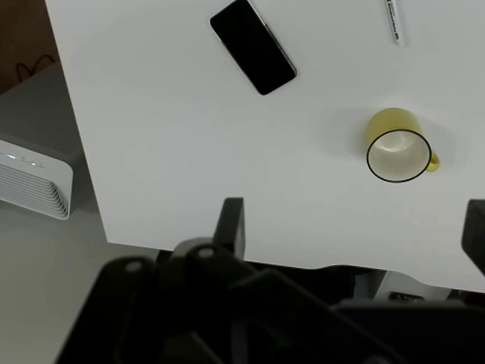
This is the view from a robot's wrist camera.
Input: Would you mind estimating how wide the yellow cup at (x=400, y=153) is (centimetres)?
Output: around 10.2cm
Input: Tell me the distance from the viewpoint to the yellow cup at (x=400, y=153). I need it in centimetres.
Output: around 68.9cm
